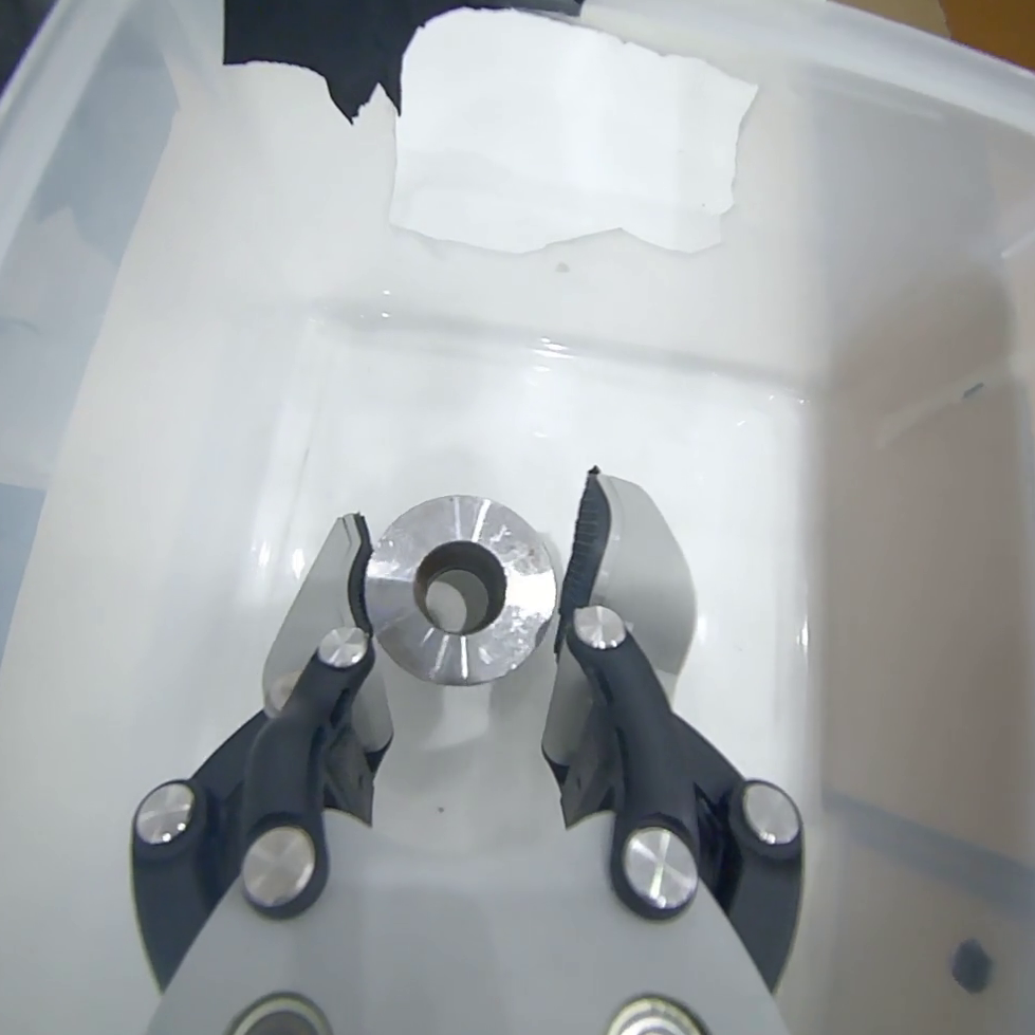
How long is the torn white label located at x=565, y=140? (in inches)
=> Somewhere around 2.7 in.
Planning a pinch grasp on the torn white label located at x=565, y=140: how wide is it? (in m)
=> Maybe 0.046 m.
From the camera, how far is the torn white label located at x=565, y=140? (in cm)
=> 10.1 cm from the camera.
